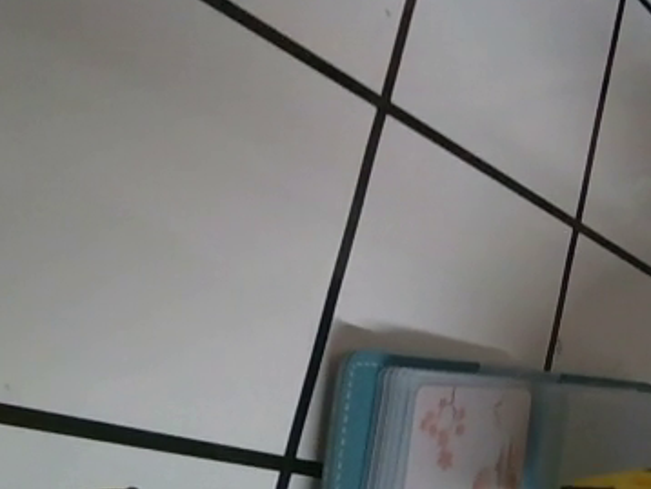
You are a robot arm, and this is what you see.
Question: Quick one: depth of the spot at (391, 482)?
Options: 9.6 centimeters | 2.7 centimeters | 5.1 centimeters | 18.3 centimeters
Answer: 18.3 centimeters

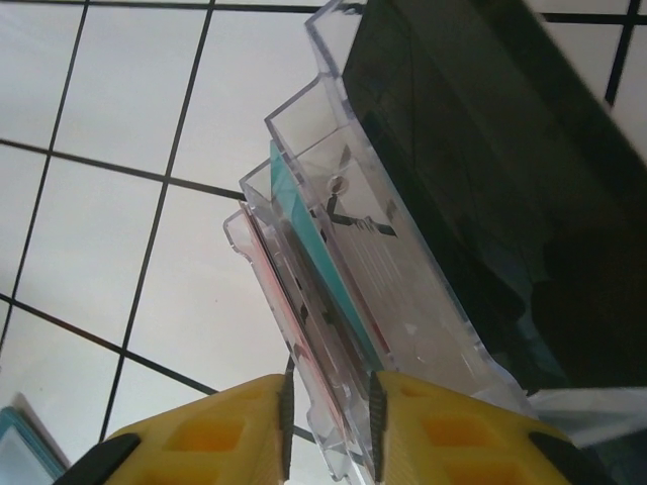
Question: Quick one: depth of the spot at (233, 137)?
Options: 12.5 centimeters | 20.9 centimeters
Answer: 20.9 centimeters

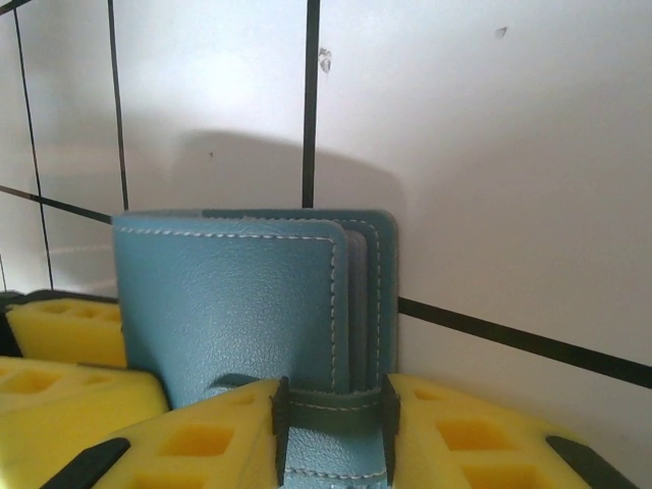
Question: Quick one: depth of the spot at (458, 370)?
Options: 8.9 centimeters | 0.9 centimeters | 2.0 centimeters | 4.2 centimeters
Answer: 8.9 centimeters

